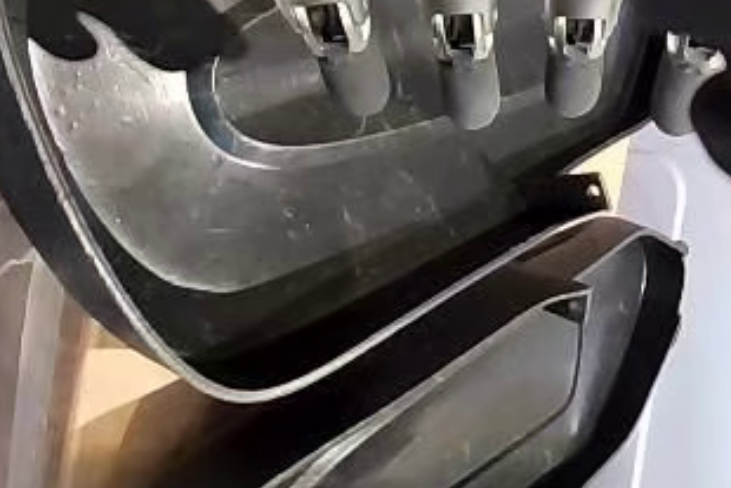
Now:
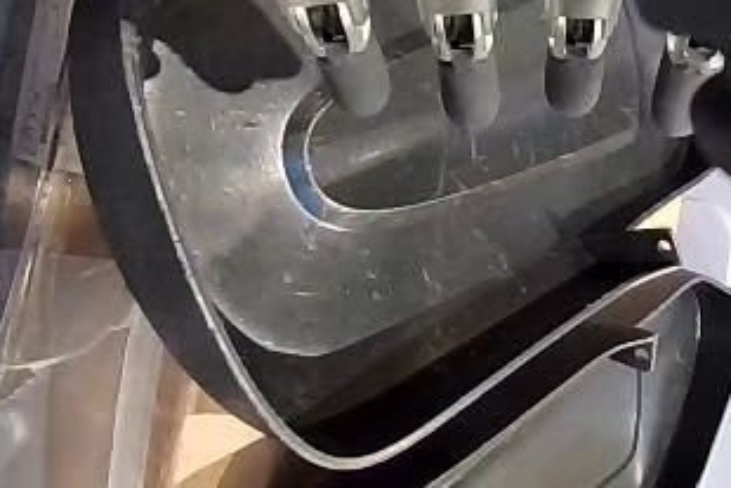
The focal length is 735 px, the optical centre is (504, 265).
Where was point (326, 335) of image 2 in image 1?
[237, 272]
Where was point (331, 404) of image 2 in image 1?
[239, 341]
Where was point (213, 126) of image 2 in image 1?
[106, 52]
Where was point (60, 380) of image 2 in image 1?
out of view
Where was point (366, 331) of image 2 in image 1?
[280, 269]
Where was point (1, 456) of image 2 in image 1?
out of view
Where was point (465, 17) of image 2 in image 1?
on the gripper
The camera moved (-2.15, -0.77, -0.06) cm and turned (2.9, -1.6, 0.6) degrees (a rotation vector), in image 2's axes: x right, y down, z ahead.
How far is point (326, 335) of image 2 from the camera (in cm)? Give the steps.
In image 1: (237, 272)
Lens distortion: small
With the camera's turn undone = (237, 272) rotated by (-2.9, 1.6, -0.6) degrees = (260, 312)
Disparity in x = 260 - 326 = -66 px
Pixels from centre = 260 - 504 = -244 px
Depth = (focal length * move right - pixels from centre * move ahead) / disparity = (735 * (-2.15) - (-244) * (-0.06)) / (-66) = (-1580.25 - 14.64) / (-66) = -1594.89 / (-66) = 24.2 cm
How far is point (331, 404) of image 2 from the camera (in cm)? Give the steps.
In image 1: (239, 341)
Lens distortion: small
With the camera's turn undone = (239, 341) rotated by (-2.9, 1.6, -0.6) degrees = (261, 381)
Disparity in x = 261 - 331 = -70 px
Pixels from centre = 261 - 504 = -243 px
Depth = (focal length * move right - pixels from centre * move ahead) / disparity = (735 * (-2.15) - (-243) * (-0.06)) / (-70) = (-1580.25 - 14.58) / (-70) = -1594.83 / (-70) = 22.8 cm
